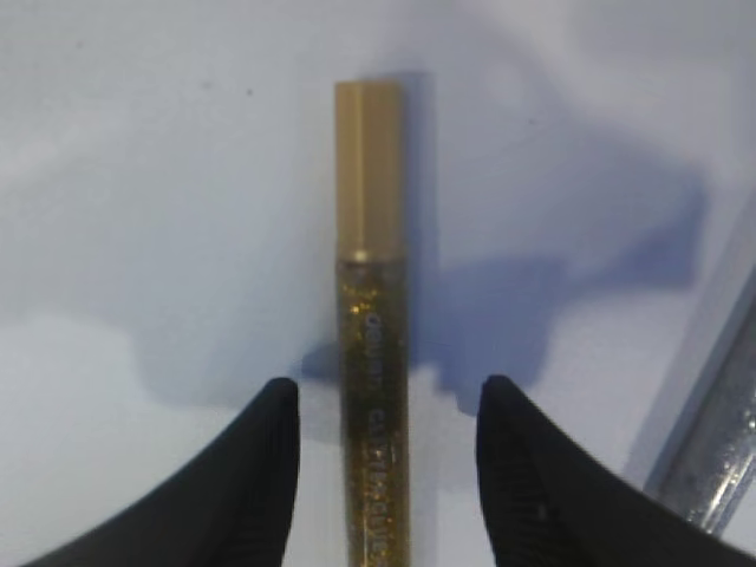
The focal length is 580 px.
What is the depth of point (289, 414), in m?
0.106
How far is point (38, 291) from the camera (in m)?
0.122
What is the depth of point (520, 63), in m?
0.114
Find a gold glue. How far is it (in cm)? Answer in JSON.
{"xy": [370, 354], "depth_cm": 11.7}
